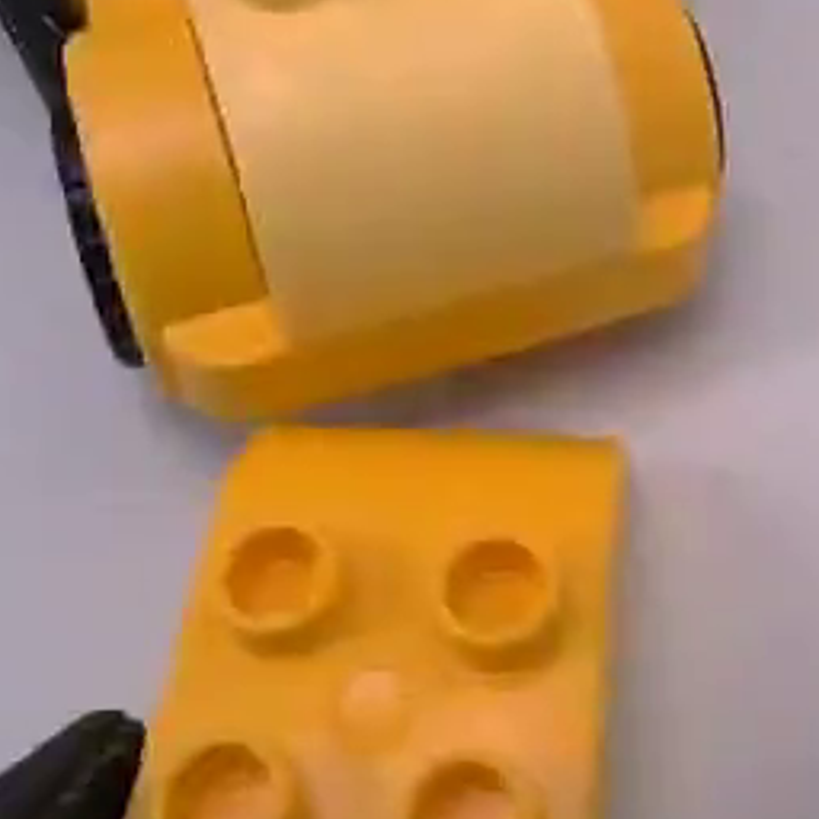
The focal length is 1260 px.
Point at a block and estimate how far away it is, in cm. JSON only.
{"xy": [369, 737], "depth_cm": 8.8}
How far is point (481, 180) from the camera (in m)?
0.11
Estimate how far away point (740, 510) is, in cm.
12.0
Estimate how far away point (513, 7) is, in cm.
10.8
